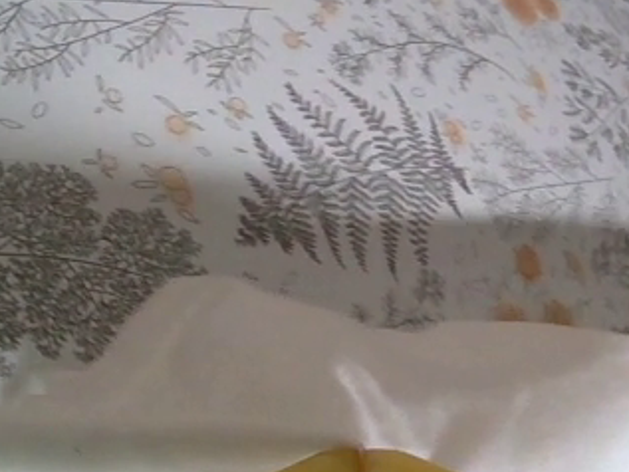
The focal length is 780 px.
the spot at pixel column 346, row 0 observed depth (cm): 40.4
depth to the spot at pixel column 489, row 56 (cm): 47.3
the spot at pixel column 175, row 258 depth value (cm): 28.1
closer one (the spot at pixel column 312, row 207, the spot at pixel column 528, row 229): spot at pixel column 312, row 207
the spot at pixel column 483, row 292 depth (cm): 38.2
the spot at pixel column 151, row 469 observed depth (cm): 17.1
